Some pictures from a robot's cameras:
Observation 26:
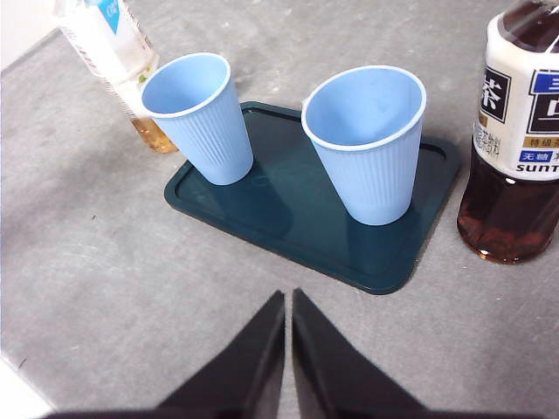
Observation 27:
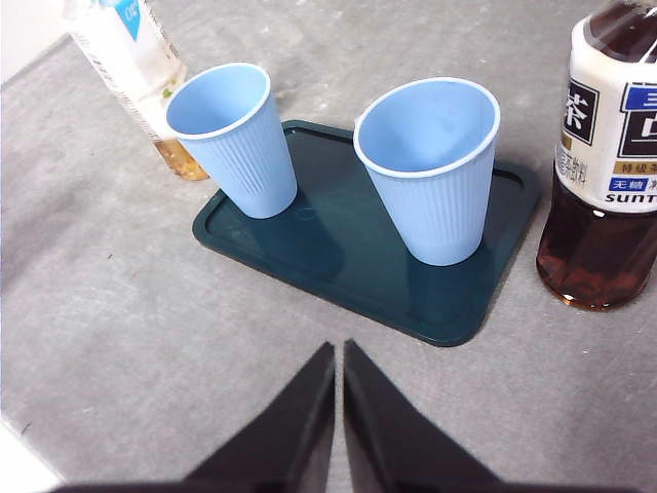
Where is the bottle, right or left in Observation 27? left
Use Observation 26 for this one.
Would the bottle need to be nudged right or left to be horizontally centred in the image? right
